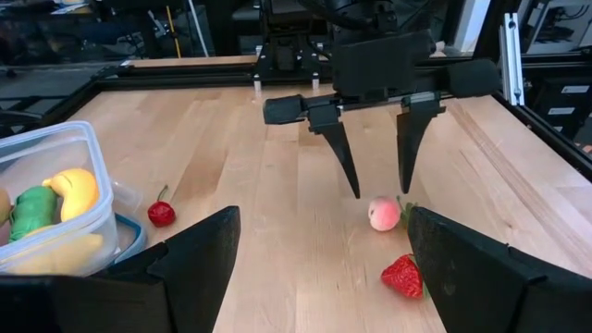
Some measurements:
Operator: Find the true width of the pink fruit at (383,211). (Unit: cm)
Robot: Just about 2.9 centimetres.
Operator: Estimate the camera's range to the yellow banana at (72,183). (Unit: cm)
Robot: About 28.7 centimetres.
